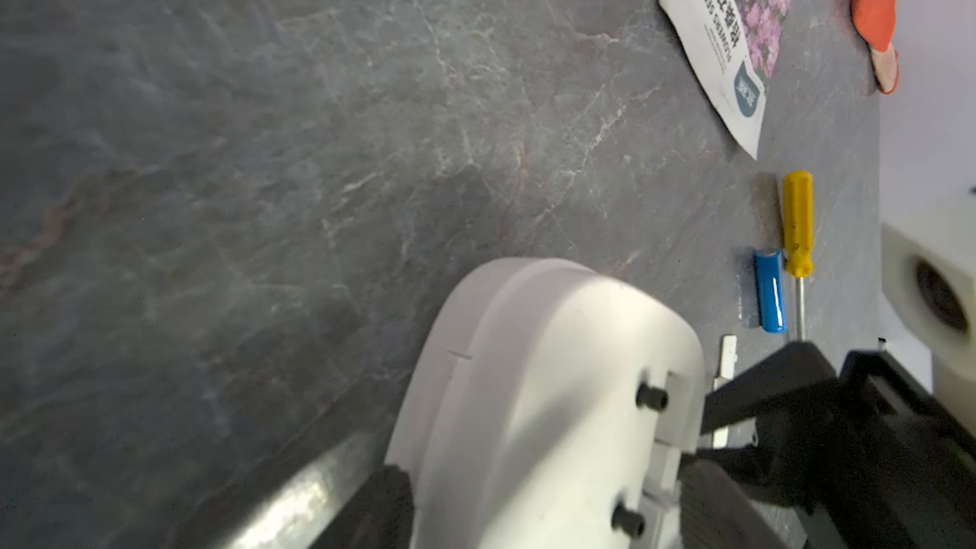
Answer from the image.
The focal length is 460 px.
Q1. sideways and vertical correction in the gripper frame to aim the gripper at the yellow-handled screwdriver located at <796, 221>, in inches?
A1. The in-plane displacement from the gripper axis to the yellow-handled screwdriver located at <796, 221> amounts to 6.5 in right and 1.6 in down.

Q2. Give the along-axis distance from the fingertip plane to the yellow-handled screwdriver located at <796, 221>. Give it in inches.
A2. Projected onto the approach axis, the distance from the fingertips to the yellow-handled screwdriver located at <796, 221> comes to 8.0 in.

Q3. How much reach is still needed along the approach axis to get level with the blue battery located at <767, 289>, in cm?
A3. In the gripper's forward direction, the gap from the tips to the blue battery located at <767, 289> measures 16.7 cm.

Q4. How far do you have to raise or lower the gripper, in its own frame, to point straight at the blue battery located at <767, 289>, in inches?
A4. The up/down offset of the blue battery located at <767, 289> from the tool axis, in the gripper frame, is 2.6 in down.

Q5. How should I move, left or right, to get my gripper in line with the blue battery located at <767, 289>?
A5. Relative to the end effector, the blue battery located at <767, 289> falls on the right.

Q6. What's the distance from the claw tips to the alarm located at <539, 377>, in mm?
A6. From the end effector fingertips to the alarm located at <539, 377> it is 21 mm.

